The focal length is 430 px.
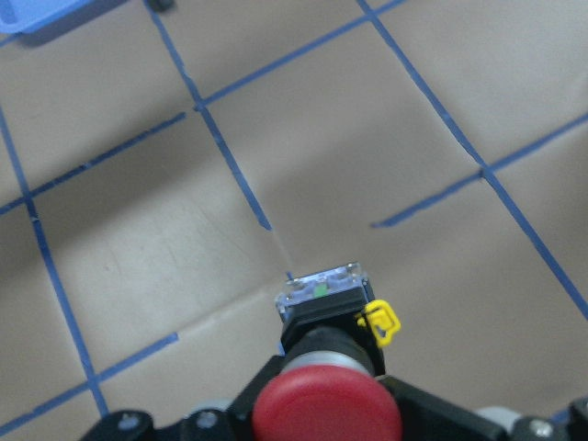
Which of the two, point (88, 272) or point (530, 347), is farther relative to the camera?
point (88, 272)

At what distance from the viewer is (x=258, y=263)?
0.467m

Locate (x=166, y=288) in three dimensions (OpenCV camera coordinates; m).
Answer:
(-0.142, 0.075, 0.471)

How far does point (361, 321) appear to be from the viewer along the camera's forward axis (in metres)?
0.168

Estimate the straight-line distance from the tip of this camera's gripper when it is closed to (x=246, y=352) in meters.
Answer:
0.302

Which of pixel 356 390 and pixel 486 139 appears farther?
pixel 486 139

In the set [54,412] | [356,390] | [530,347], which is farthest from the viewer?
[54,412]

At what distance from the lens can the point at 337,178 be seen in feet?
1.582

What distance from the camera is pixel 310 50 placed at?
1.737 ft

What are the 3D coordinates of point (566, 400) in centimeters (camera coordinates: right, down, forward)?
(25.6, 17.0, 40.2)

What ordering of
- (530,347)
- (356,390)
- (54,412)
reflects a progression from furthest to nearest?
(54,412), (530,347), (356,390)

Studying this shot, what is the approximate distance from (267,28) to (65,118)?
0.924ft

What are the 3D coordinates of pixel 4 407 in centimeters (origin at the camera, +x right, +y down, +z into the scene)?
(-31.4, 20.2, 45.6)

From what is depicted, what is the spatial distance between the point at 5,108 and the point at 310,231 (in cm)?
43.6

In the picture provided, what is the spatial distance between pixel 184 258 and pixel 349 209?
0.631 feet

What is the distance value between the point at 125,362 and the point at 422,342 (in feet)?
1.020

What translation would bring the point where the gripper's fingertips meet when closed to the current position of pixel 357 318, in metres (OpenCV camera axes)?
(0.013, -0.019, 0.008)

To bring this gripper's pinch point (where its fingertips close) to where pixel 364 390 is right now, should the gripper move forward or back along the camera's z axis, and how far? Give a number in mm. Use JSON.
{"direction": "back", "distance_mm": 46}

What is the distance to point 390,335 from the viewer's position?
6.71 inches

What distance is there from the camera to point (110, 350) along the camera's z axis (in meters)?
0.460

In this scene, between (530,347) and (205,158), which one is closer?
(530,347)

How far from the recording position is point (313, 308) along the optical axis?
173 millimetres

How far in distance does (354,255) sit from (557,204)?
0.220 metres

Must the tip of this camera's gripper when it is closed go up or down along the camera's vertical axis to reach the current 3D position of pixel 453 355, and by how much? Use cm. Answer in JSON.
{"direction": "down", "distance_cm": 7.6}

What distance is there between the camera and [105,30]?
572 millimetres

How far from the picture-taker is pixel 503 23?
0.511 m

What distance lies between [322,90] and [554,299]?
13.33 inches
